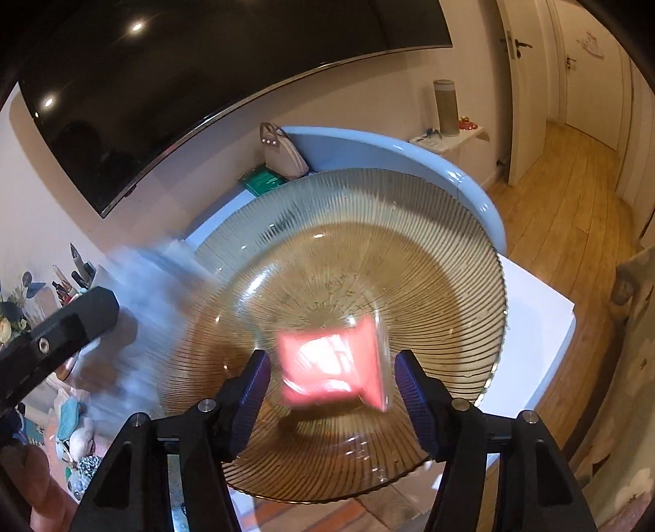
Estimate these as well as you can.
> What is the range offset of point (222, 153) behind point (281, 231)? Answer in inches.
6.4
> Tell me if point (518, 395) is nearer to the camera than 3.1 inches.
no
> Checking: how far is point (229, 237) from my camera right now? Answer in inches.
9.7
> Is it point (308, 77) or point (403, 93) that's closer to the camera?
point (308, 77)
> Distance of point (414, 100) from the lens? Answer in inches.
24.4
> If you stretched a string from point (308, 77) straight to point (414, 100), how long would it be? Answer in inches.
16.0
